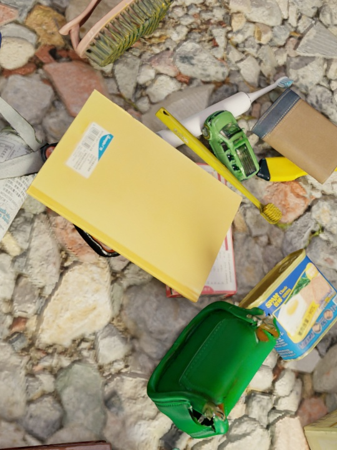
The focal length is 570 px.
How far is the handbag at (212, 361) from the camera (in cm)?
56.8
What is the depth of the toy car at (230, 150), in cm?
68.9
